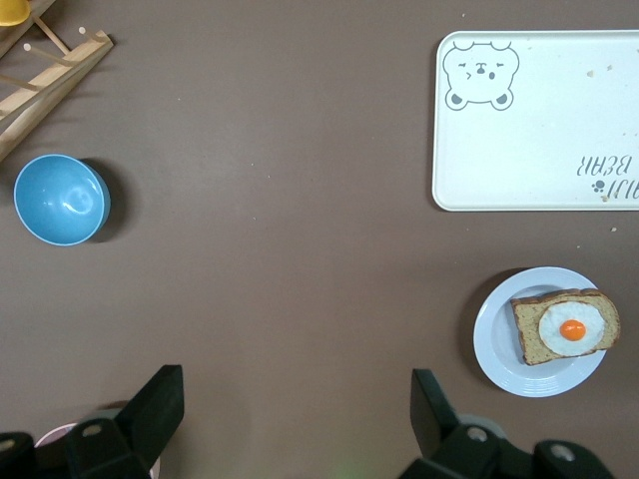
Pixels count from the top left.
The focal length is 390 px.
Should the camera swing left or right to carry the cream bear-print tray at <537, 107> away from the centre of the view?
(1) left (2) right
-> 1
If this photo were rotated 180 degrees, which side would the cream bear-print tray at <537, 107> be on, left or right?
(1) right (2) left
-> 2
With the gripper at the image centre, which of its sides is less likely to bump the plate at <497, 348>, right or left?
(1) right (2) left
-> 2
